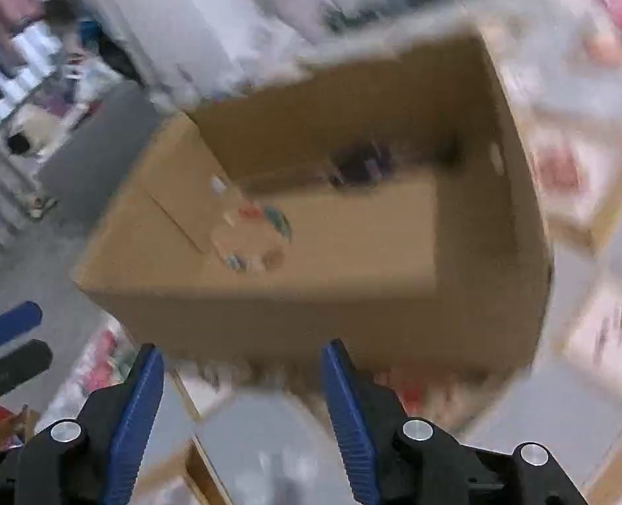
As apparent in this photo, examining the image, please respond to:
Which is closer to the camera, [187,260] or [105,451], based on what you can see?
[105,451]

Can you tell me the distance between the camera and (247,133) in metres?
0.322

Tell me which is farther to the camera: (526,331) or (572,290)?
(572,290)

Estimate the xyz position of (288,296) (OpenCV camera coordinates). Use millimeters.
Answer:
(-9, 19, 176)

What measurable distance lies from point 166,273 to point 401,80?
0.745 ft

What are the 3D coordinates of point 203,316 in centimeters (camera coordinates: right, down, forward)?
(-5.8, 3.5, 21.5)

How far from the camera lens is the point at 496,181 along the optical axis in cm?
25.8

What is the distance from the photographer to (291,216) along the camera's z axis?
0.335 m

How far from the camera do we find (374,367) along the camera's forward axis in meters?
0.218

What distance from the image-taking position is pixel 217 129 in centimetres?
32.3

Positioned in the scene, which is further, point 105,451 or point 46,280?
point 46,280

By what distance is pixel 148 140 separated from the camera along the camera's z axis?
4.596ft

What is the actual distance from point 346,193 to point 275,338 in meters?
0.148

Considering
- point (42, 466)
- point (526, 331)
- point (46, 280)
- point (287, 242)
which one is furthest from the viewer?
point (46, 280)

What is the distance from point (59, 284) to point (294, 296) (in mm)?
1562

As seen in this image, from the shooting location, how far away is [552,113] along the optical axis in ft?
0.931

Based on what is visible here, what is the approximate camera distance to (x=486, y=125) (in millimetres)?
264

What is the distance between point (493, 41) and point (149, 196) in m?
0.404

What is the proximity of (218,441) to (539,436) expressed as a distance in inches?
7.42

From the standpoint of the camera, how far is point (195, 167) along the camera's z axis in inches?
13.38

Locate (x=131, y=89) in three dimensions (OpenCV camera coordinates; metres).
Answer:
(-0.617, -0.587, 1.266)

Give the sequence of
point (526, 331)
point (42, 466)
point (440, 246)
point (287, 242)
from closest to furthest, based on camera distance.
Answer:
point (42, 466) < point (526, 331) < point (440, 246) < point (287, 242)

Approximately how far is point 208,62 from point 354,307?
1670mm
